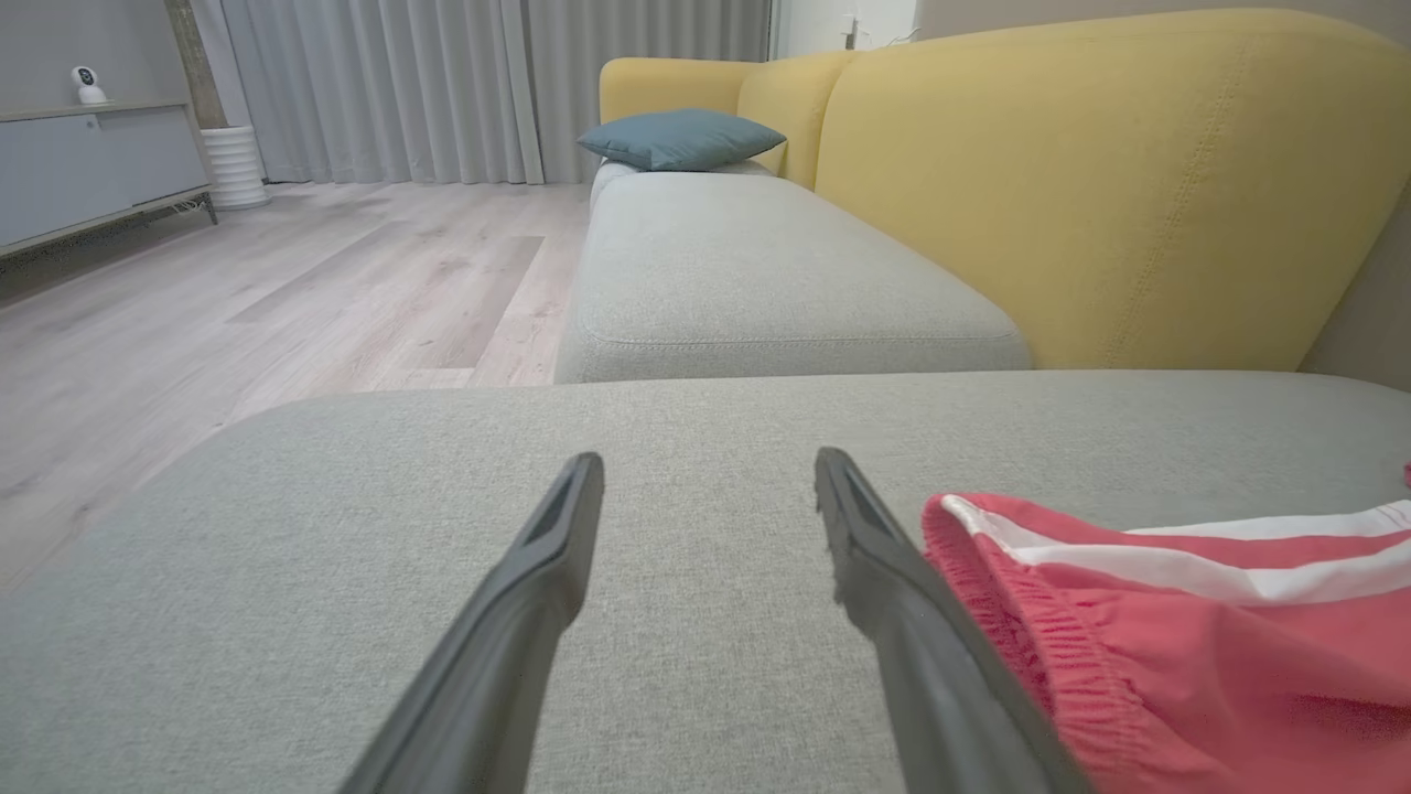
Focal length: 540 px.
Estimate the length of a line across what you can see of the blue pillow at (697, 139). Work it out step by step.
True size ≈ 64.9 cm
Edges: (579, 139), (785, 139)
Size in pixels = 785 − 579 = 206 px
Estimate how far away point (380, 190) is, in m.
3.044
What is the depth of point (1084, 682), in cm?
14.4
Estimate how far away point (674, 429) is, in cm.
34.3
